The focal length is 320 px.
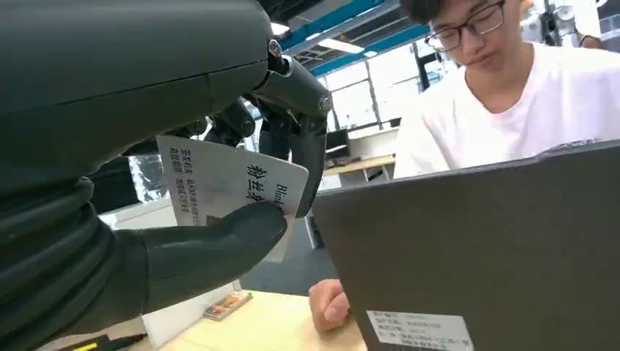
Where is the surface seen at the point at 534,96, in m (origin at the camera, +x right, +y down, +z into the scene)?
(0.359, -0.139, 0.517)

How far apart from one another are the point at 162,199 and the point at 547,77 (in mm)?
680

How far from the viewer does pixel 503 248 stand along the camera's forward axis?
136 mm

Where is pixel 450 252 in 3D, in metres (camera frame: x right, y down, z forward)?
(0.064, 0.035, 0.151)

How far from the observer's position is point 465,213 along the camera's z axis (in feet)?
0.449

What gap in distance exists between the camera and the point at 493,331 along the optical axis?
0.525 ft

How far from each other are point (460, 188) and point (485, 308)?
7.0 cm

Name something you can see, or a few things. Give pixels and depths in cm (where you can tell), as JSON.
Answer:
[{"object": "laptop lid", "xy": [482, 248], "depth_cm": 14.1}, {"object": "white card", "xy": [223, 189]}]

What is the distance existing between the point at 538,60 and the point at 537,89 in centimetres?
4.9

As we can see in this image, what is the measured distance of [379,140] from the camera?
257.1 cm

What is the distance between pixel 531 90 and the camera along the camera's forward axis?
1.698 feet

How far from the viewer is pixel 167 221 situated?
1.842ft

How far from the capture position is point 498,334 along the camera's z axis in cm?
15.9

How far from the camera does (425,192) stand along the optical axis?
5.58 inches

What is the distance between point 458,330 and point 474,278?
0.041 metres
